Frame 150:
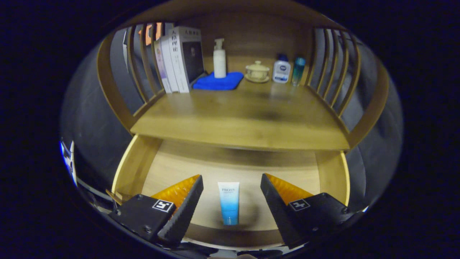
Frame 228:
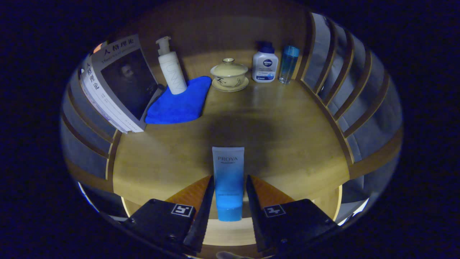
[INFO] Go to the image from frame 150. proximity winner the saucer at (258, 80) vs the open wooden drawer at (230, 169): open wooden drawer
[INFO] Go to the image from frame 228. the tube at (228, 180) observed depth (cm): 11.6
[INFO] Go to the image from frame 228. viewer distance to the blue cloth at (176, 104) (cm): 21.9
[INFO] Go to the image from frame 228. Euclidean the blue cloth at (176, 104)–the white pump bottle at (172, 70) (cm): 9.3
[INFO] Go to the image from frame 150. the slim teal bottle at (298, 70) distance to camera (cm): 31.8
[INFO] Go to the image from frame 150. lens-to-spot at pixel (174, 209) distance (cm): 6.2
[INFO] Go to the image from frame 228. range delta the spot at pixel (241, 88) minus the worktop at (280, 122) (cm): 4.5
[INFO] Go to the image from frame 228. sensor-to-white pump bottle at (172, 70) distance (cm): 19.3
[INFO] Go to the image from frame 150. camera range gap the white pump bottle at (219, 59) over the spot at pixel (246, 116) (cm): 9.3
